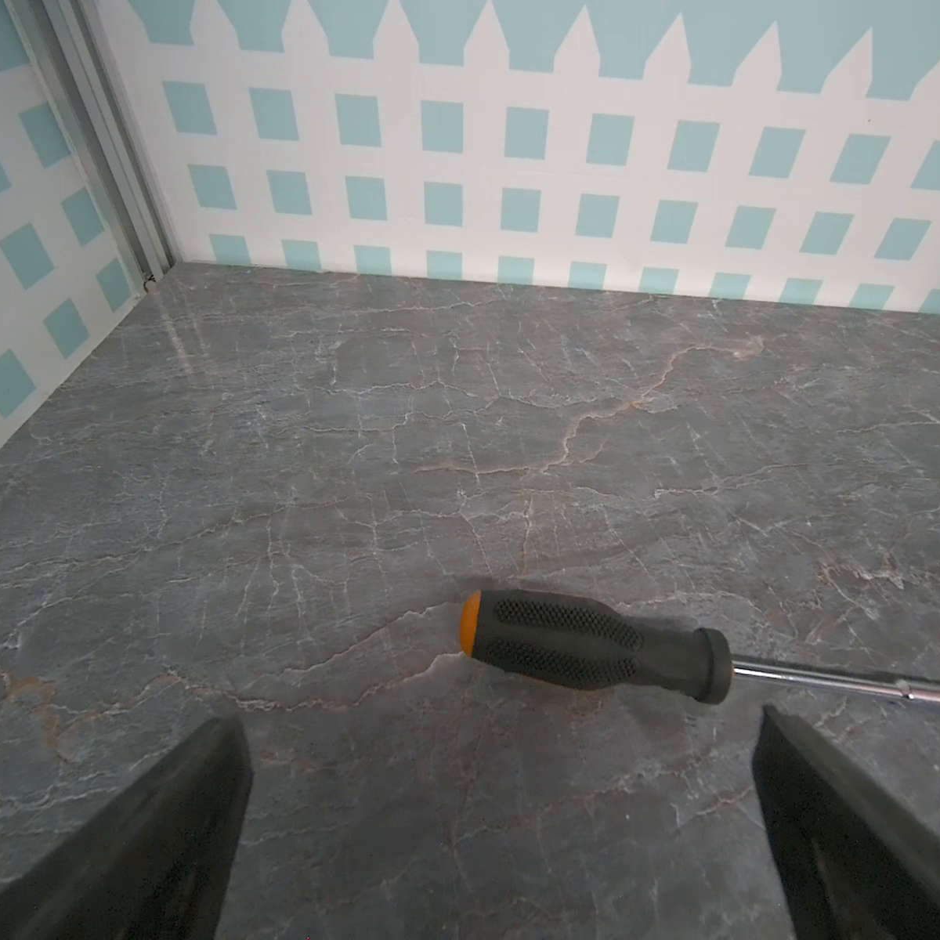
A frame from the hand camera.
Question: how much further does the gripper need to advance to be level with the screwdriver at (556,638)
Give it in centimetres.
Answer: Around 7.0 centimetres to go.

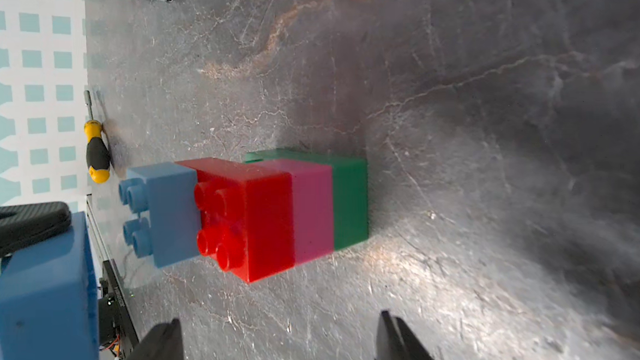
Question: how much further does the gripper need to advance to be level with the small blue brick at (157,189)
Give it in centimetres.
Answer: Around 4.9 centimetres to go.

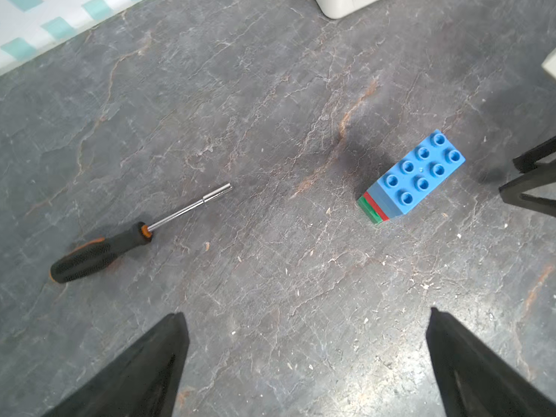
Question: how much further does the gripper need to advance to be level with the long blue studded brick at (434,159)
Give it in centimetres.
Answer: Around 11.7 centimetres to go.

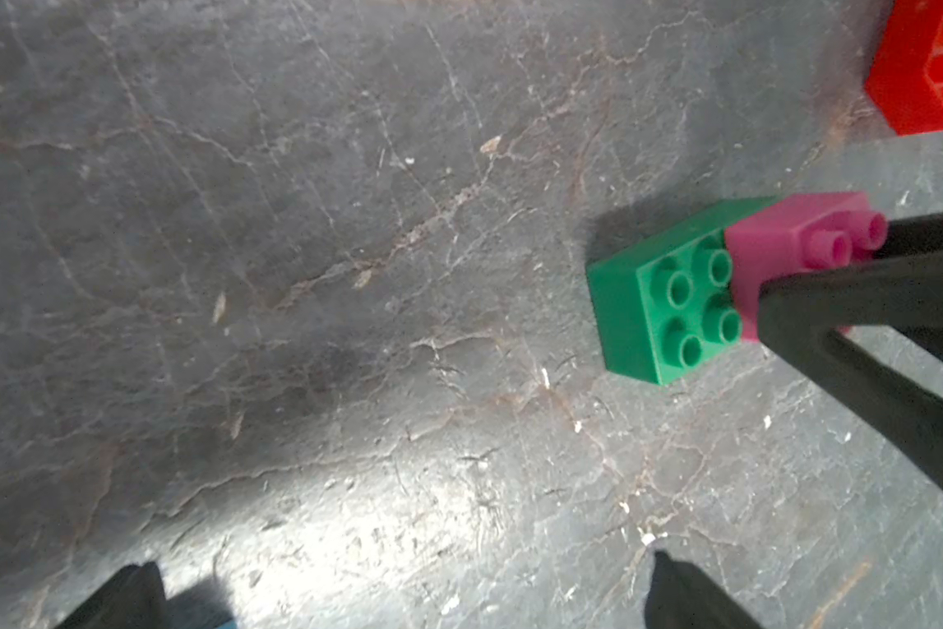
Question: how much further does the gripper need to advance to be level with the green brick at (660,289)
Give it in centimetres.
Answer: Around 6.7 centimetres to go.

